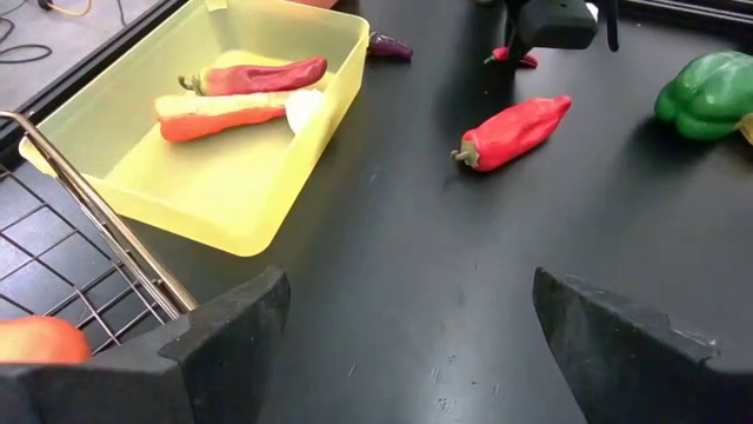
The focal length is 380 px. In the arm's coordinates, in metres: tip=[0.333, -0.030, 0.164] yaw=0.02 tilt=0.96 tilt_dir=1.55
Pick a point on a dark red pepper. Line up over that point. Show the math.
Dark red pepper: at (515, 130)
Spot straight below the gripper: (380, 395)
Error right in the picture ≈ 0.119 m
Error up in the picture ≈ 0.213 m
Picture right, in the arm's axes = (cos(yaw), sin(yaw)) = (cos(0.02), sin(0.02)) = (1.000, 0.020)
Picture up, in the arm's axes = (-sin(yaw), cos(yaw)) = (-0.020, 1.000)
Move = error right × picture right + error up × picture up = 0.119 × (1.000, 0.020) + 0.213 × (-0.020, 1.000) = (0.115, 0.215) m
Target = tip + move = (0.333, -0.030) + (0.115, 0.215) = (0.448, 0.185) m
Length of the move = √(0.115² + 0.215²) = 0.244 m
Lined up before moving (within 0.02 m)? 0.244 ≥ 0.02, so no
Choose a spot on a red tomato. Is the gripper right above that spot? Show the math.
Red tomato: at (40, 339)
Spot straight below the gripper: (380, 395)
Error right in the picture ≈ -0.188 m
Error up in the picture ≈ 0.015 m
Picture right, in the arm's axes = (cos(yaw), sin(yaw)) = (cos(0.02), sin(0.02)) = (1.000, 0.020)
Picture up, in the arm's axes = (-sin(yaw), cos(yaw)) = (-0.020, 1.000)
Move = error right × picture right + error up × picture up = -0.188 × (1.000, 0.020) + 0.015 × (-0.020, 1.000) = (-0.188, 0.011) m
Target = tip + move = (0.333, -0.030) + (-0.188, 0.011) = (0.145, -0.019) m
Length of the move = √((-0.188)² + 0.011²) = 0.188 m
Lined up (within 0.02 m)? 0.188 ≥ 0.02, so no
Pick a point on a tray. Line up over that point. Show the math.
Tray: at (210, 189)
Spot straight below the gripper: (380, 395)
Error right in the picture ≈ -0.151 m
Error up in the picture ≈ 0.163 m
Picture right, in the arm's axes = (cos(yaw), sin(yaw)) = (cos(0.02), sin(0.02)) = (1.000, 0.020)
Picture up, in the arm's axes = (-sin(yaw), cos(yaw)) = (-0.020, 1.000)
Move = error right × picture right + error up × picture up = -0.151 × (1.000, 0.020) + 0.163 × (-0.020, 1.000) = (-0.154, 0.160) m
Target = tip + move = (0.333, -0.030) + (-0.154, 0.160) = (0.179, 0.130) m
Length of the move = √((-0.154)² + 0.160²) = 0.222 m
Lined up before moving (within 0.02 m)? 0.222 ≥ 0.02, so no
